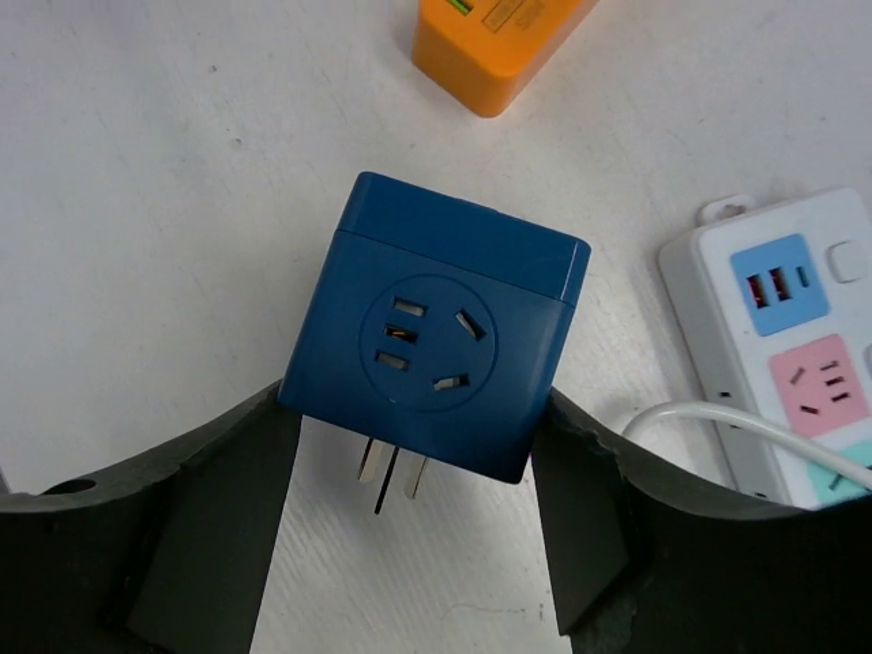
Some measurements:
(1) Check whether the width of the blue cube plug at pixel x=433, y=330 is under 10 cm. Reply YES or NO.
Solution: YES.
(2) Camera distance of the orange power strip at pixel x=483, y=48, in cm?
Solution: Somewhere near 20.4 cm.
(3) Which sits closer to the camera, the white power strip at pixel x=770, y=285 or the blue cube plug at pixel x=433, y=330, in this frame?
Solution: The blue cube plug sits closer.
